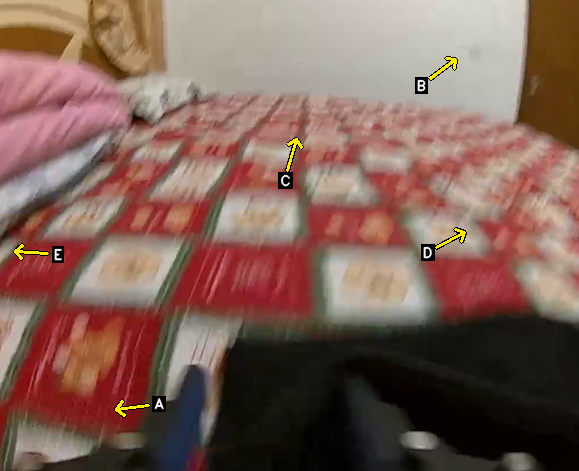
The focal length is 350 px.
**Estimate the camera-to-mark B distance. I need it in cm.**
approx. 205.7 cm

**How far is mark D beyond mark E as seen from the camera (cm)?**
approx. 7.1 cm

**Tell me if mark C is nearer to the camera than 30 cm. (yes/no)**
no

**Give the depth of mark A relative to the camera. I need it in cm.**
approx. 15.6 cm

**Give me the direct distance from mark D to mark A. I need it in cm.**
approx. 36.0 cm

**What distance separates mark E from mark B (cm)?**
approx. 262.6 cm

